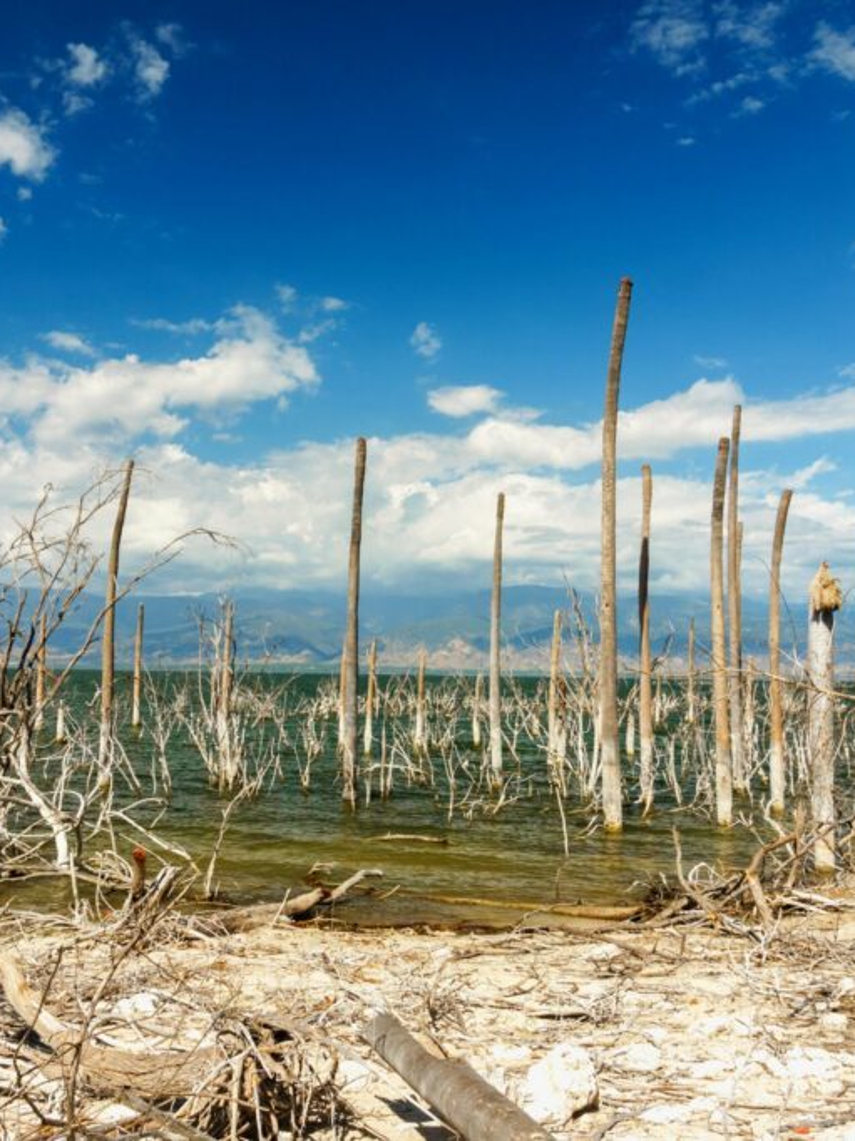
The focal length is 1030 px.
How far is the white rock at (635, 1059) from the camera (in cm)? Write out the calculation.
Edges: (607, 1059), (663, 1059)
True size ≈ 28.7 cm
Apparent size = 663 - 607 = 56 px
Depth = focal length × true size / apparent size = 1030 × 28.7 / 56 = 527.9 cm
